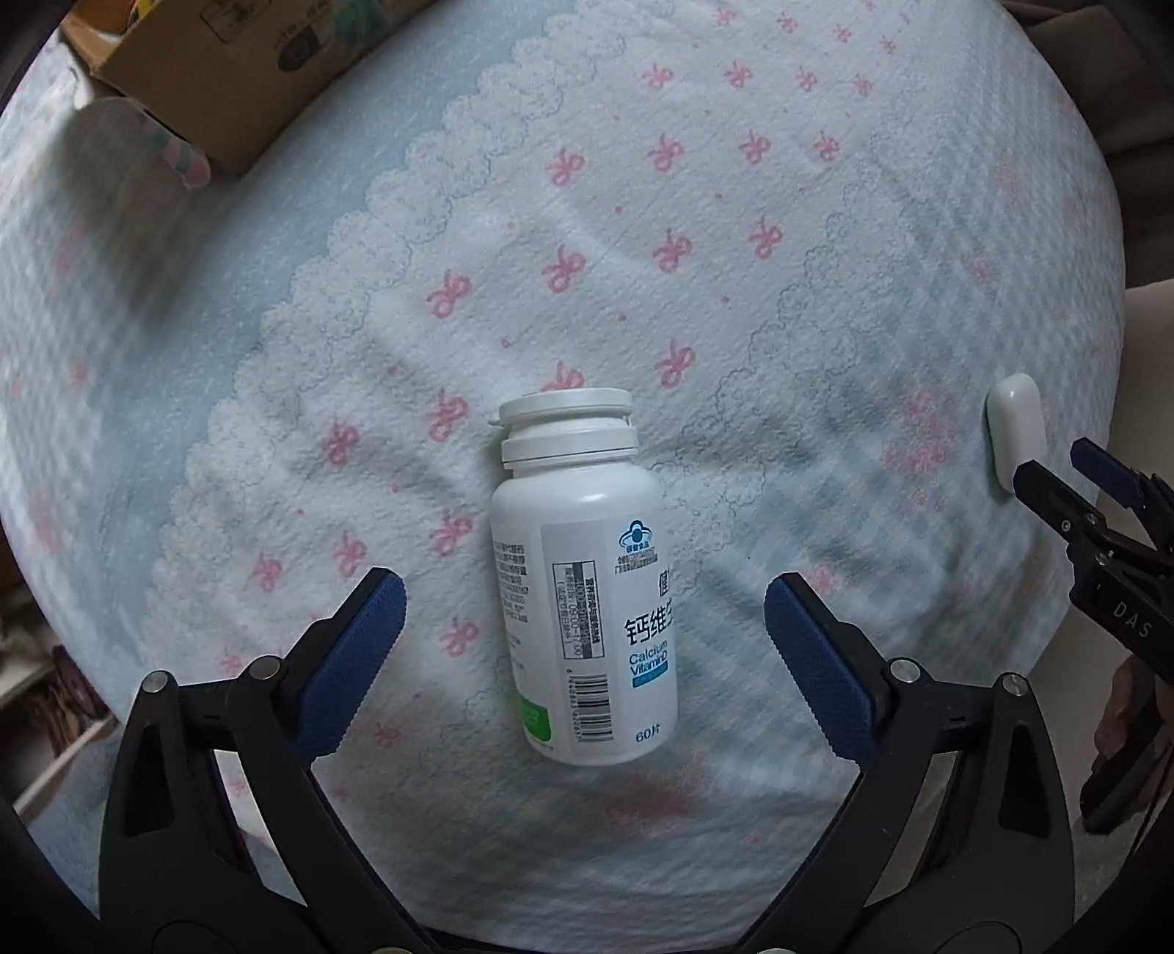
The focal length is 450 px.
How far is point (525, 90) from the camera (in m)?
0.130
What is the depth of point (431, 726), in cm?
14.1
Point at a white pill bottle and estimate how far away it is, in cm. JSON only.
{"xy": [582, 579], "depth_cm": 10.4}
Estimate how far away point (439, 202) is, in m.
0.132
